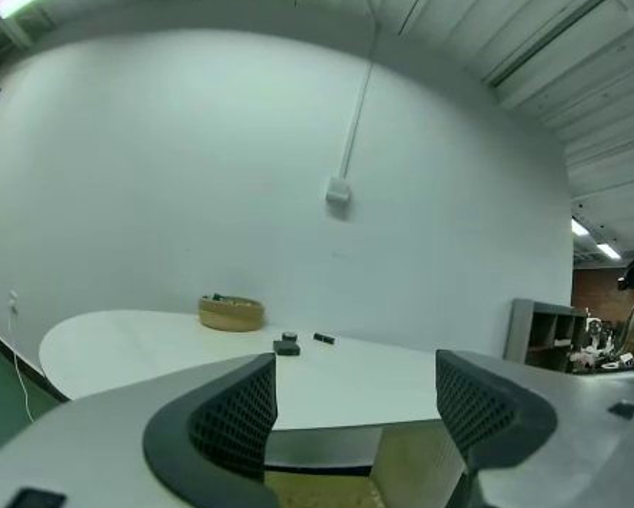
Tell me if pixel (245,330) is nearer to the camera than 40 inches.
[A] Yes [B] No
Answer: A
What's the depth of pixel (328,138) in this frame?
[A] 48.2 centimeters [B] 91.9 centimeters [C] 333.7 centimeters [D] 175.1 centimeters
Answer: B
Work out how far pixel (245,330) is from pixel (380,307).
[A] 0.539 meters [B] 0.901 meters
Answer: A
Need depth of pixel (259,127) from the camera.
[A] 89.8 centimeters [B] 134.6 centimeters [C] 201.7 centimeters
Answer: A
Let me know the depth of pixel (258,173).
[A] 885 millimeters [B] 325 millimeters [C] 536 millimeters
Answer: A
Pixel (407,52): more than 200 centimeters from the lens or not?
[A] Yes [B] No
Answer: B
